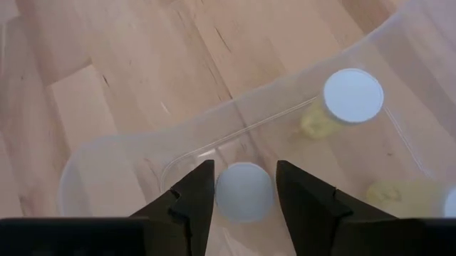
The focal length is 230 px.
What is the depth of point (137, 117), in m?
0.18
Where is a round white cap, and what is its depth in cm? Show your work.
Position in the image: (244, 190)
Edge pixels: (244, 163), (244, 222)
Span in pixels = 222 - 163 = 59 px
Physical span: about 2.3 cm
Distance from the camera = focal length * physical span / span in pixels = 230 * 2.3 / 59 = 9.0 cm
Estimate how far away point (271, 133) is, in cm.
16.8
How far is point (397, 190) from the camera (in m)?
0.15
